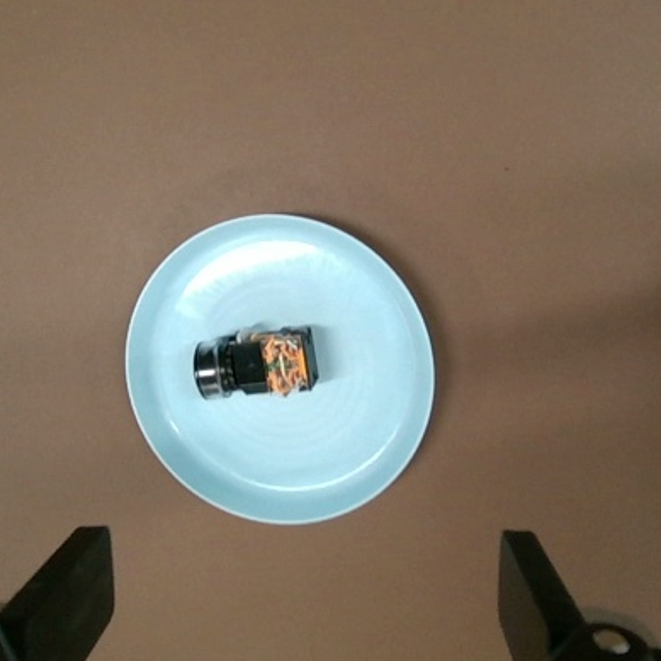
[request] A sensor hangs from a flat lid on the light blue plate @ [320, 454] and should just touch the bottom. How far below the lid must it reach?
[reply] About 1.4 centimeters
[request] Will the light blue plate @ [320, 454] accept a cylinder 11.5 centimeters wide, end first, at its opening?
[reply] Yes
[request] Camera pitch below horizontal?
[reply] About 75 degrees
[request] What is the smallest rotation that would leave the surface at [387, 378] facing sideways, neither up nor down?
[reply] About 82 degrees
